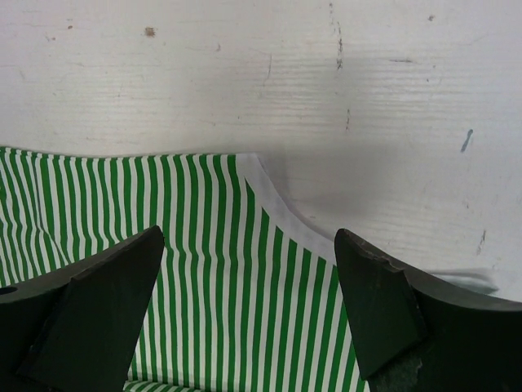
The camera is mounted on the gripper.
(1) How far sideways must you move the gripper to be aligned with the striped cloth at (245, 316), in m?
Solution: left by 0.005
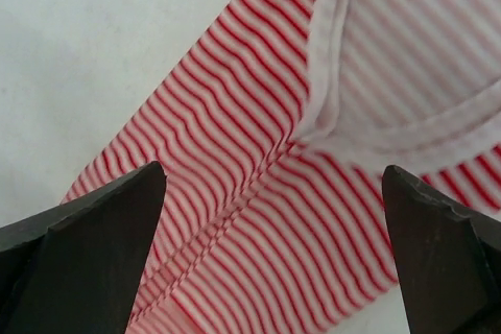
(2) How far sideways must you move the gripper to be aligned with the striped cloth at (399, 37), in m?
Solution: right by 0.064
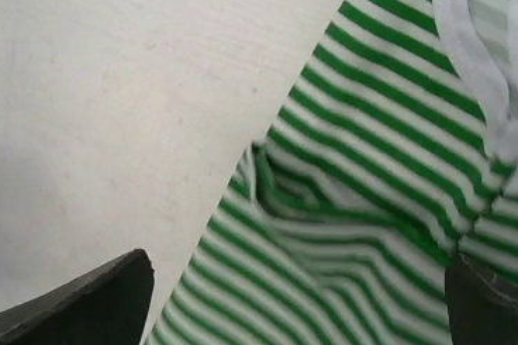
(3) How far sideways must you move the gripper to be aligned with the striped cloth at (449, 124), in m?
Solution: right by 0.055
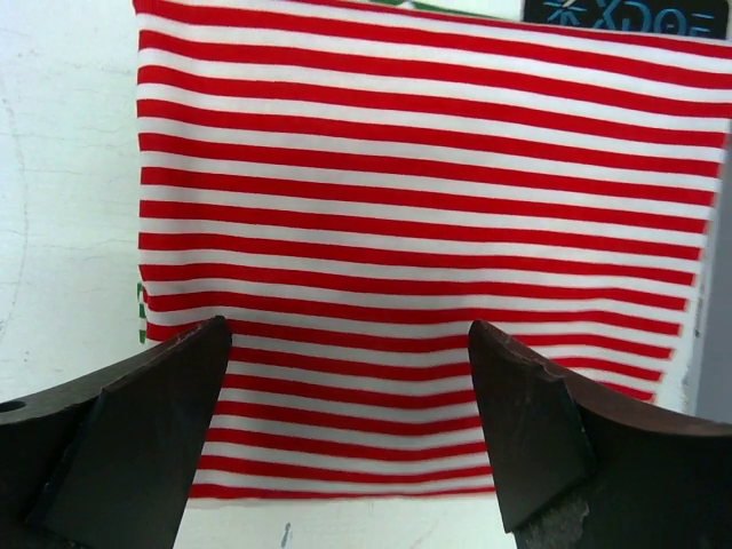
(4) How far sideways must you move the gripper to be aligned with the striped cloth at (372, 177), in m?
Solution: right by 0.008
